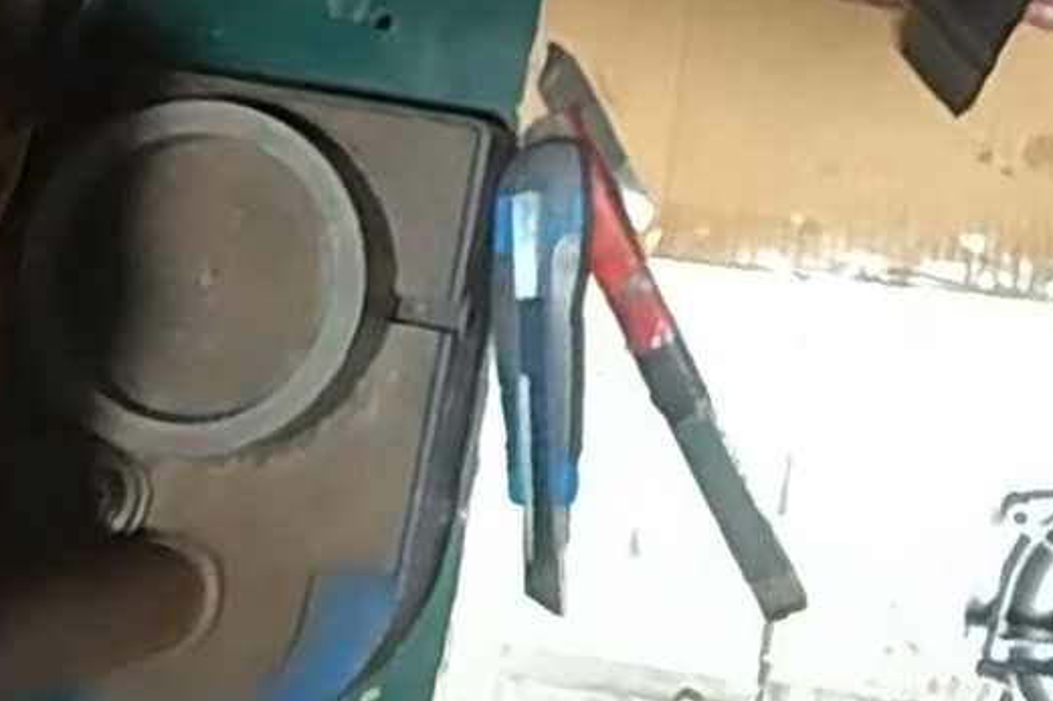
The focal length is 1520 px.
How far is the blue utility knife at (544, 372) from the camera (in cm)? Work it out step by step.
Opposite edges: (539, 131), (539, 604)
Physical size parallel to the image plane ≈ 18.5 cm
Size in pixels = 604 - 131 = 473 px
Depth = focal length · physical size / size in pixels = 1520 · 18.5 / 473 = 59.5 cm
